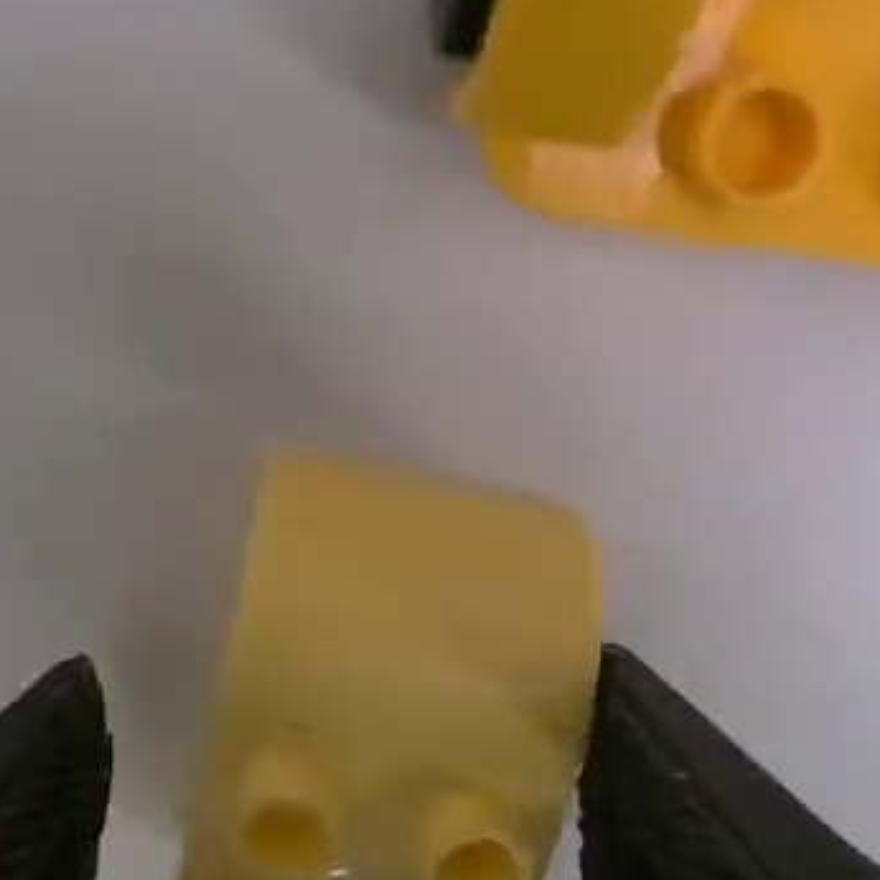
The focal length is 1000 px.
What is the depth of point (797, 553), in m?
0.104
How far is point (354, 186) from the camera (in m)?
0.091
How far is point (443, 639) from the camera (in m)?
0.080
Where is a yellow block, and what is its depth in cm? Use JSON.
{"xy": [395, 749], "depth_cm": 7.8}
